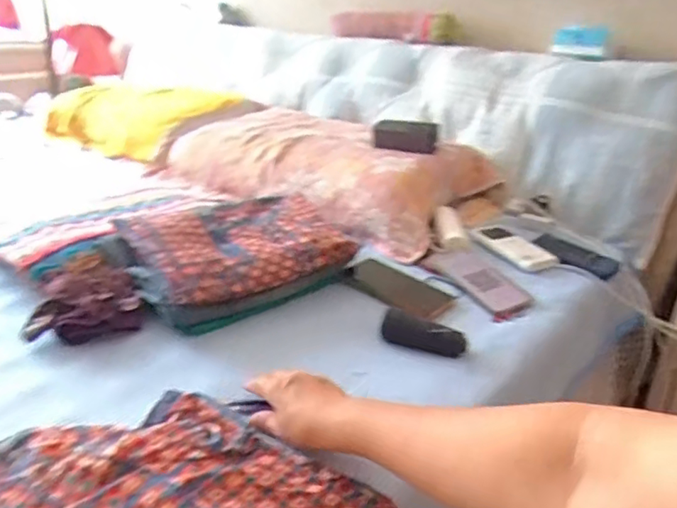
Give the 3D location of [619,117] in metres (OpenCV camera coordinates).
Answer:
(0.526, -0.255, 1.065)

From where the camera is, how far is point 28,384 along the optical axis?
615mm

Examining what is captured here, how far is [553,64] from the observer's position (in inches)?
45.32

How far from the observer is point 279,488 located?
1.604 feet

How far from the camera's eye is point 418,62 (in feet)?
4.279

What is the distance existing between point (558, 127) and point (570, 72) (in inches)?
4.38

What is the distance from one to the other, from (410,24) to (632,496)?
4.630ft

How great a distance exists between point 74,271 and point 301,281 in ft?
1.026

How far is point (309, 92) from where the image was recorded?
1.647 metres

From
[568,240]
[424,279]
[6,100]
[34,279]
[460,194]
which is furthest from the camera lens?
[6,100]

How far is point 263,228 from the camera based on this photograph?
33.35 inches

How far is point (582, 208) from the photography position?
3.565 feet

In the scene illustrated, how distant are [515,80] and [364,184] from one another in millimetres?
420

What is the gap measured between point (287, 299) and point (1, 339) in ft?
1.171

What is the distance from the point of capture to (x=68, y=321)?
68.1 cm

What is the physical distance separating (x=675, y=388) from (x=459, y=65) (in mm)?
787

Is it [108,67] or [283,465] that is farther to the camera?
[108,67]

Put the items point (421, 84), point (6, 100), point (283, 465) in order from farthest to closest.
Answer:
point (6, 100), point (421, 84), point (283, 465)

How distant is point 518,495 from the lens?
0.351 metres

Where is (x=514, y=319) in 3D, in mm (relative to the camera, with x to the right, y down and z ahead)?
(250, 93, 810)

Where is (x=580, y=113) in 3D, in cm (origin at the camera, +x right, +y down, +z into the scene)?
(46.4, -27.1, 109.5)

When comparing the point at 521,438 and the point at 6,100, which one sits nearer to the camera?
the point at 521,438

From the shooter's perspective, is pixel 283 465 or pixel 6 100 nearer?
pixel 283 465
